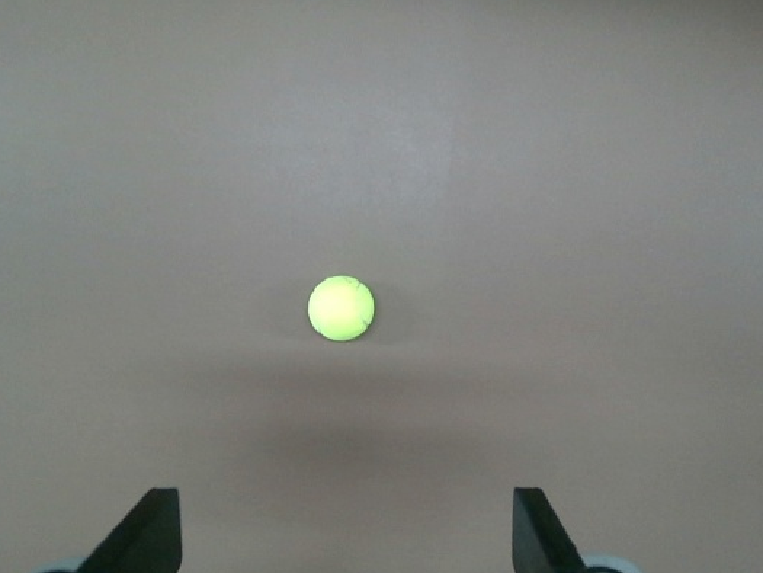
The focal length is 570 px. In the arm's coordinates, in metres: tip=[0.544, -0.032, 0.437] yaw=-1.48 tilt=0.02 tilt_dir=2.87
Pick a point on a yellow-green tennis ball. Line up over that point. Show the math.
Yellow-green tennis ball: at (342, 300)
Where the gripper would land: (378, 296)
Gap right in the picture: about -0.034 m
Gap up in the picture: about 0.003 m
Picture right, in the arm's axes = (cos(yaw), sin(yaw)) = (cos(-1.48), sin(-1.48)) = (0.091, -0.996)
Picture up, in the arm's axes = (-sin(yaw), cos(yaw)) = (0.996, 0.091)
Move = gap right * picture right + gap up * picture up = -0.034 * (0.091, -0.996) + 0.003 * (0.996, 0.091) = (0.000, 0.034) m
Target = tip + move = (0.544, -0.032) + (0.000, 0.034) = (0.544, 0.002) m
Distance to move = sqrt(0.000^2 + 0.034^2) = 0.034 m
Already lined up (within 0.02 m)? 0.034 >= 0.02, so no
